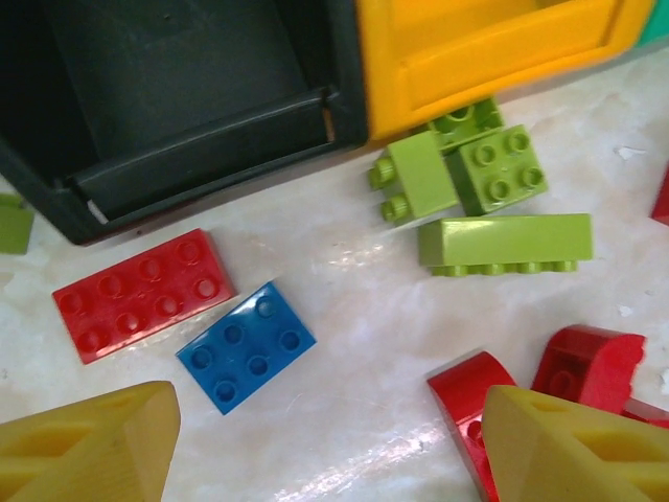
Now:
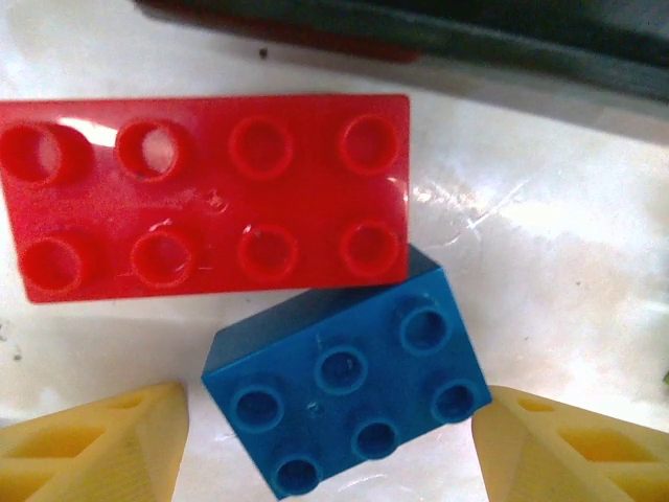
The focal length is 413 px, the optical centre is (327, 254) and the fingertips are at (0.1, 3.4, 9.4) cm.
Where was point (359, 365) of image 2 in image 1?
[240, 330]
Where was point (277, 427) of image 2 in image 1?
[211, 367]
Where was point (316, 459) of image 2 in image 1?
[233, 382]
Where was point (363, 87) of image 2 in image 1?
[186, 223]
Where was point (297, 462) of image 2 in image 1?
[224, 385]
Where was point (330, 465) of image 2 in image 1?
[241, 385]
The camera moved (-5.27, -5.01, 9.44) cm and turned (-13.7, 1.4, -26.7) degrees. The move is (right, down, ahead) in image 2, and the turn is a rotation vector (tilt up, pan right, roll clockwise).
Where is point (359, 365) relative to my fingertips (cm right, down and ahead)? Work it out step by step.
Same point in image 1: (240, 330)
Lens distortion: small
Without the rotation = (240, 330) rotated by (13.7, -1.4, 26.7) degrees = (228, 185)
Shift in y = 185 − 365 = -180 px
Pixels from centre = 185 − 254 = -69 px
Depth = (focal length × move down − pixels from centre × move ahead) ÷ shift = (413 × (-5.01) − (-69) × 9.44) ÷ (-180) = (-2069.13 − (-651.36)) ÷ (-180) = -1417.77 ÷ (-180) = 7.9 cm
Right of the camera = (x − centre x) × depth ÷ focal length = (359 − 327) × 7.9 ÷ 413 = 0.6 cm
Down from the camera = (y − centre y) × depth ÷ focal length = (365 − 254) × 7.9 ÷ 413 = 2.1 cm
Offset = (right, down, depth) − fingertips = (0.6, 2.1, 7.9) − (0.1, 3.4, 9.4) = (0.5, -1.3, -1.5) cm
Would closing now pinch that exact spot? no
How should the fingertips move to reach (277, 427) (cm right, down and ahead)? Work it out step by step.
Same point in image 1: (211, 367)
Lens distortion: small
Without the rotation = (211, 367) rotated by (13.7, -1.4, 26.7) degrees = (187, 205)
Shift in y = 205 − 427 = -222 px
Pixels from centre = 205 − 254 = -49 px
Depth = (focal length × move down − pixels from centre × move ahead) ÷ shift = (413 × (-5.01) − (-49) × 9.44) ÷ (-222) = (-2069.13 − (-462.56)) ÷ (-222) = -1606.57 ÷ (-222) = 7.2 cm
Right of the camera = (x − centre x) × depth ÷ focal length = (277 − 327) × 7.2 ÷ 413 = -0.9 cm
Down from the camera = (y − centre y) × depth ÷ focal length = (427 − 254) × 7.2 ÷ 413 = 3.0 cm
Offset = (right, down, depth) − fingertips = (-0.9, 3.0, 7.2) − (0.1, 3.4, 9.4) = (-1.0, -0.4, -2.2) cm
Would closing now pinch that exact spot? maybe
